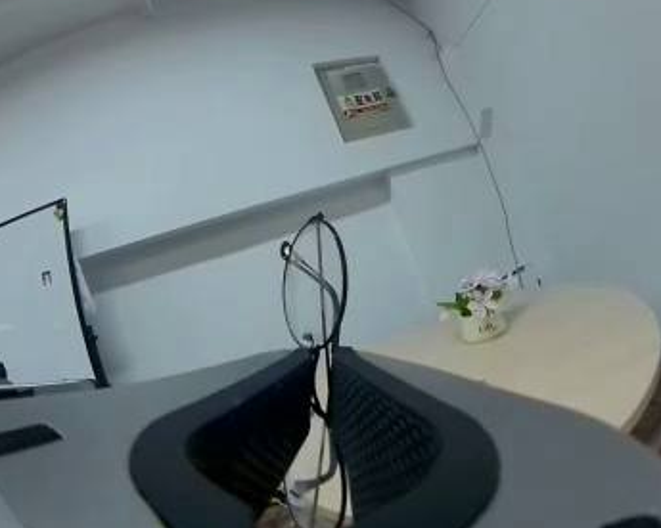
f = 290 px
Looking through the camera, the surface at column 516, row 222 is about 1.7 m away.
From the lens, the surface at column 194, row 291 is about 1.4 m away.
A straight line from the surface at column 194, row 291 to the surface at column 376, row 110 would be 1.5 m long.
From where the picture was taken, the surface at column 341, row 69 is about 1.6 m away.
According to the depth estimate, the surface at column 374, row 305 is 1.6 m from the camera.
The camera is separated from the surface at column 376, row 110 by 1.6 m.
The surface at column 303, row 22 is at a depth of 1.5 m.
